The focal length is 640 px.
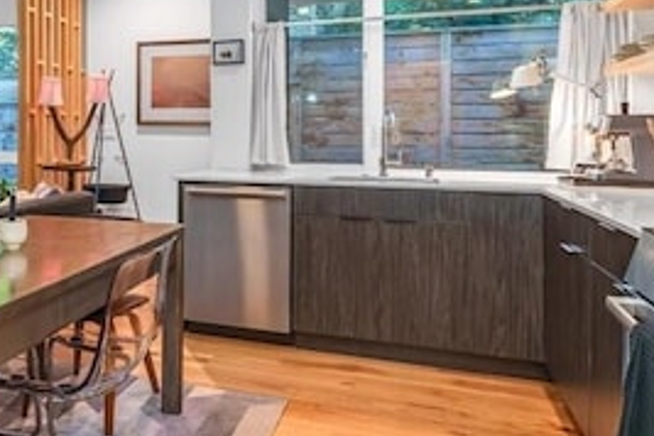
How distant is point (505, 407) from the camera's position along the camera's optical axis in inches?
125

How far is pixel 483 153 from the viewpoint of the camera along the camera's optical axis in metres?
4.10

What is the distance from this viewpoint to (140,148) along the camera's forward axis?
19.8 ft

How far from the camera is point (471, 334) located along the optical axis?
3.49m

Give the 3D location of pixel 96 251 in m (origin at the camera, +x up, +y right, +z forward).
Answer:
(-0.12, -0.77, 2.07)

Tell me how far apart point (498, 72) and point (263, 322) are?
1.99 m

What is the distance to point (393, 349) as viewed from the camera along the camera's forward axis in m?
3.62

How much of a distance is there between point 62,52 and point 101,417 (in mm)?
4158

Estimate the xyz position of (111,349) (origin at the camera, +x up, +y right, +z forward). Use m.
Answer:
(-0.44, -0.73, 2.12)

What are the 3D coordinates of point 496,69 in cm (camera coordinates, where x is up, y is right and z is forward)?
(89, 92, 405)

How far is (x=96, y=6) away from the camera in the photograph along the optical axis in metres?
5.93

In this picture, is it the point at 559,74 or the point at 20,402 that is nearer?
the point at 20,402

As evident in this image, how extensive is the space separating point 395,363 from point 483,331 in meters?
0.46

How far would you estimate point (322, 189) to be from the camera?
355cm

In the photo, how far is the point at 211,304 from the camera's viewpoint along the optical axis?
375 cm

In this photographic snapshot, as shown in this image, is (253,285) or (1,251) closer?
(1,251)

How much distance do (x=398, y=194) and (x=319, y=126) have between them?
1022 millimetres

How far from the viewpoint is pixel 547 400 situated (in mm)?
3318

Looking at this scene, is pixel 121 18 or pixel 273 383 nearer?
pixel 273 383

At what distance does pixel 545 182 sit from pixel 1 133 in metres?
5.25

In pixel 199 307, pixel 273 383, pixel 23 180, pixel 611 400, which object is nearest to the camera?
pixel 611 400

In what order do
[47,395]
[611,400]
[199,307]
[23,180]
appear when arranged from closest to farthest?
[47,395]
[611,400]
[199,307]
[23,180]

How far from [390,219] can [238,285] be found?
0.91 m
